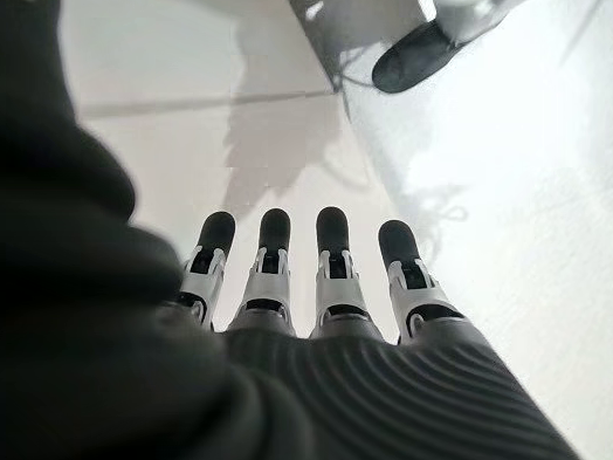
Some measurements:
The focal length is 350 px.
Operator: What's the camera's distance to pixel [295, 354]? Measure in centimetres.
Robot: around 6.8 centimetres
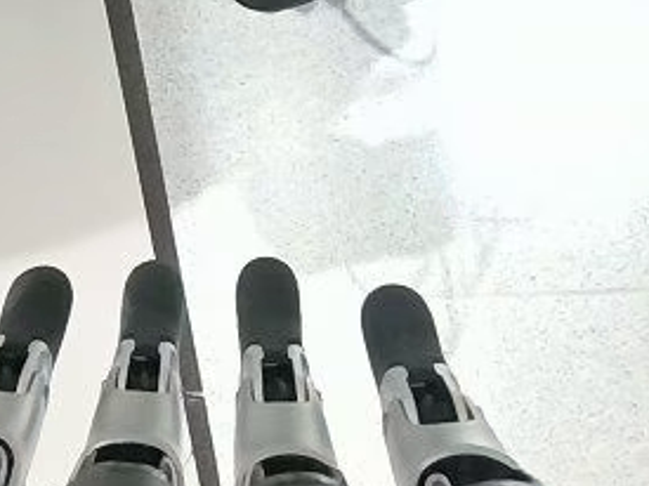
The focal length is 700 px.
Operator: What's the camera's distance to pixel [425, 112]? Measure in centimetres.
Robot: around 54.8 centimetres
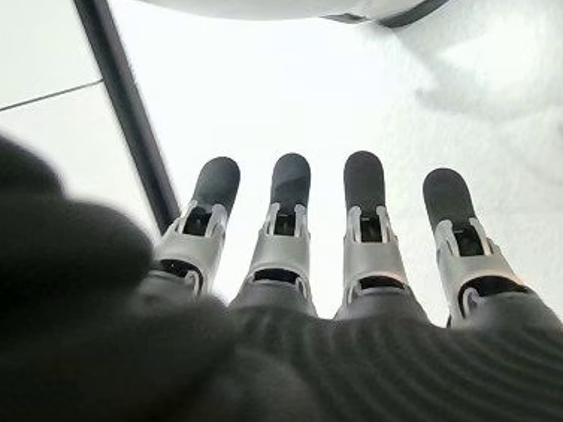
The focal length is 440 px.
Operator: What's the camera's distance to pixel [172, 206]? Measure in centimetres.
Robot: around 80.5 centimetres
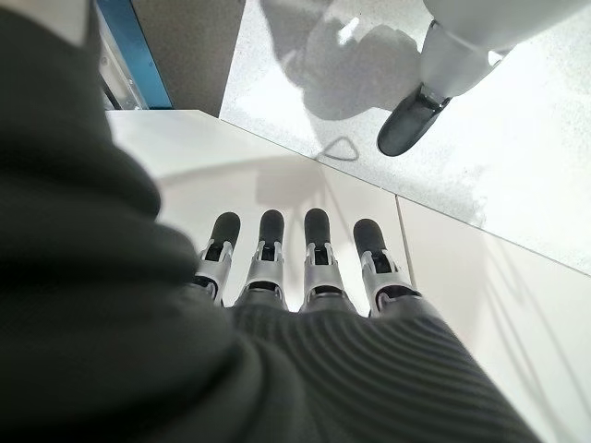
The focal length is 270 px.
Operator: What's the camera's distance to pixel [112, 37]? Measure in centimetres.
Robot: around 33.3 centimetres
